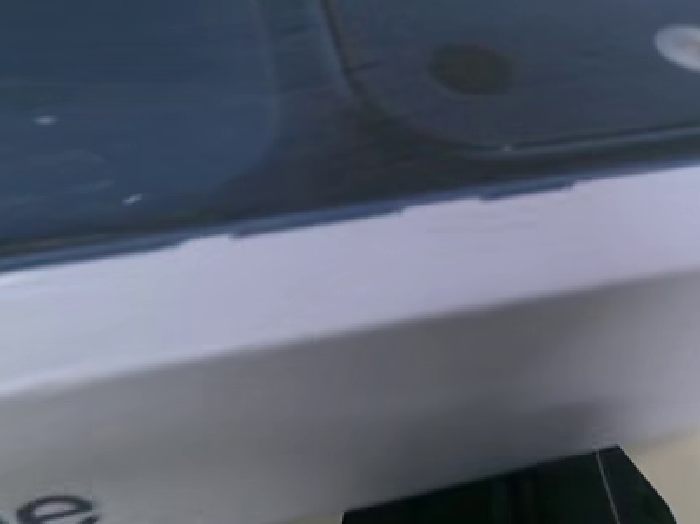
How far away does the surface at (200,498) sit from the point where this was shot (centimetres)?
Approx. 6.3 cm
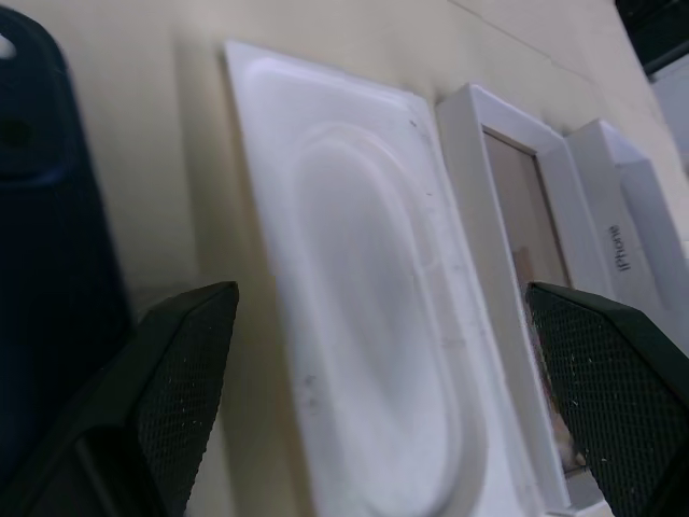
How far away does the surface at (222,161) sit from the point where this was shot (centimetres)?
Approx. 12.9 cm
